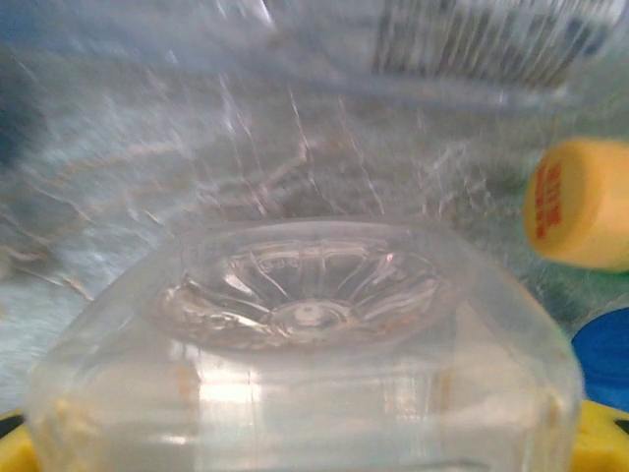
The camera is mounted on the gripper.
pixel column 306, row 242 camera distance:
13.8 cm
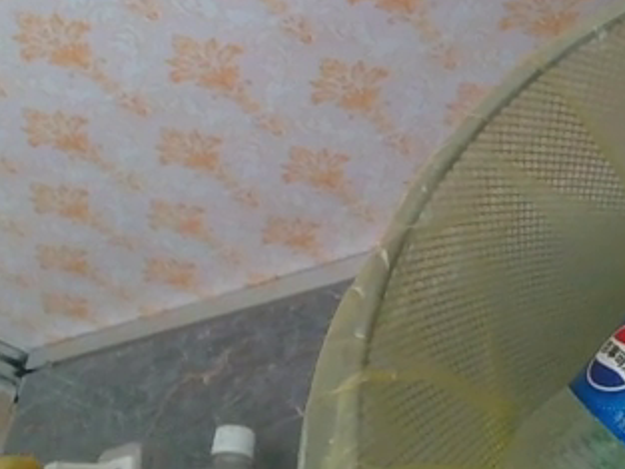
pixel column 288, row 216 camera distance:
66.4 cm
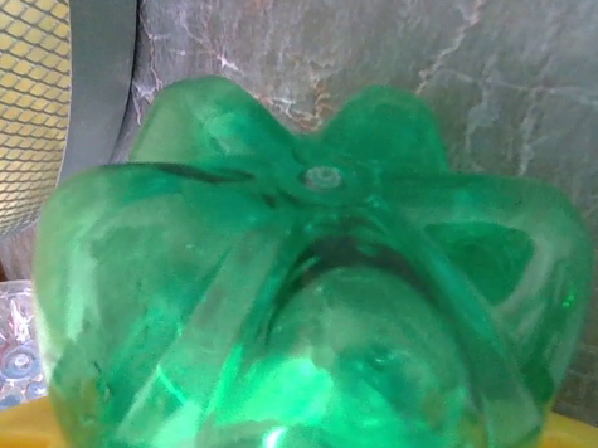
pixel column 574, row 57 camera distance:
6.3 cm
